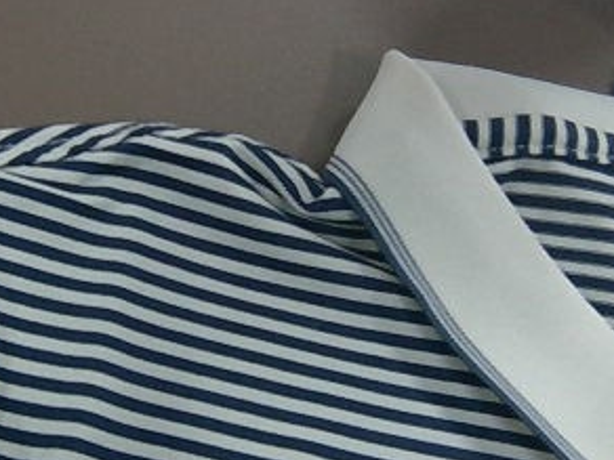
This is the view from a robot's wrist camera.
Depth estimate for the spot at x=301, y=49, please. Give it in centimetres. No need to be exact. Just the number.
27
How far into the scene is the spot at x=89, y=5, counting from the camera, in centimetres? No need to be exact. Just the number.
26
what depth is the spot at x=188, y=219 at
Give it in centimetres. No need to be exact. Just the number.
23
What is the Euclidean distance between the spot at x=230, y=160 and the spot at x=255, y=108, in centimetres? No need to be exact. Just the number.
3
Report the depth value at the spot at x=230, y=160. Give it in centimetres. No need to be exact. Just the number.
23
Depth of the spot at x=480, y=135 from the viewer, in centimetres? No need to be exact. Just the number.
27
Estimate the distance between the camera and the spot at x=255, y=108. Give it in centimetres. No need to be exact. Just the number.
26
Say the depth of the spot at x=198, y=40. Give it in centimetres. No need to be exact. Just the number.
26
